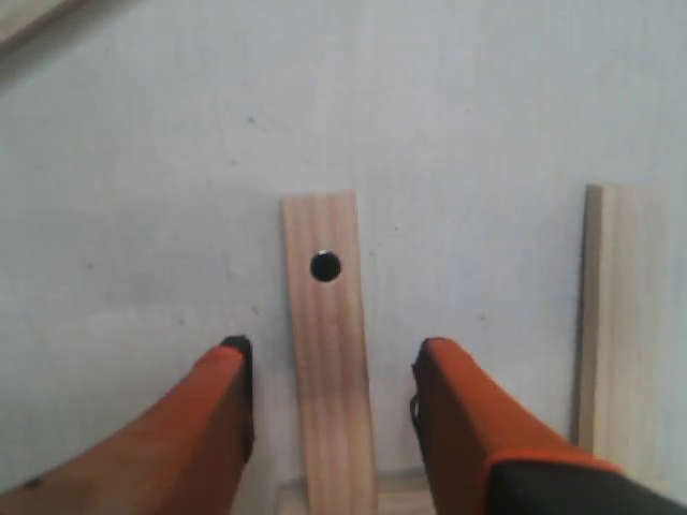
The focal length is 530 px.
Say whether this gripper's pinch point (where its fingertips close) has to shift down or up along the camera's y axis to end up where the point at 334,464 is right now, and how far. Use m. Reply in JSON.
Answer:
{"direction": "down", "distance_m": 0.027}

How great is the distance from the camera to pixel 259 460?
144 mm

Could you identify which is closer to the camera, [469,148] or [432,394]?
[432,394]

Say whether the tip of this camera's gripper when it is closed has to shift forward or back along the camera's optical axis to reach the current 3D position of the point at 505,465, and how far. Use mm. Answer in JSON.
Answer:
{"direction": "back", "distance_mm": 49}

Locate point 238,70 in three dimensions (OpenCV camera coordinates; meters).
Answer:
(-0.024, -0.038, 0.122)

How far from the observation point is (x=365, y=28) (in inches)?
4.83

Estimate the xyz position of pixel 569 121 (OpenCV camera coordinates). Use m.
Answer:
(0.057, -0.028, 0.133)

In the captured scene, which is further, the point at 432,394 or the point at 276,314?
the point at 276,314

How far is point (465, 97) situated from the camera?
129 mm

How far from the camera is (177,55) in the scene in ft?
0.391

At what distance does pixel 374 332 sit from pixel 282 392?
1.15 inches

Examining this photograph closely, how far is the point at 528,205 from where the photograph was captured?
0.136 meters

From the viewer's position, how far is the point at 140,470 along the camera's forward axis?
0.218 ft

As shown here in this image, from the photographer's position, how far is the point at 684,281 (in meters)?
0.147

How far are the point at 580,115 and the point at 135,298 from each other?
119 millimetres

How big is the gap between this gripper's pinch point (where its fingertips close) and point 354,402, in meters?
0.019

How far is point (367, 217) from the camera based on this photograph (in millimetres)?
132

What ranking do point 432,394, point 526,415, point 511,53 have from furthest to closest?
1. point 511,53
2. point 432,394
3. point 526,415

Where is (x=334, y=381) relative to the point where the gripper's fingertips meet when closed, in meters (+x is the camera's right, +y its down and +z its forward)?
(-0.001, 0.005, 0.013)

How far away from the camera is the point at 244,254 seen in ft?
0.431

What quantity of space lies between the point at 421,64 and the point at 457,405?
7.8 cm

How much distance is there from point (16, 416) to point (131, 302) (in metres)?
0.042

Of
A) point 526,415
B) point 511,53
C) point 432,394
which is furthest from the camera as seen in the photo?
point 511,53

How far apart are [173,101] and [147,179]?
0.019 m

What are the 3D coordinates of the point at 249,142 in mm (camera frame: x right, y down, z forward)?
(-22, -22, 125)

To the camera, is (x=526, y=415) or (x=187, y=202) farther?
(x=187, y=202)

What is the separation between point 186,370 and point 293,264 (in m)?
0.041
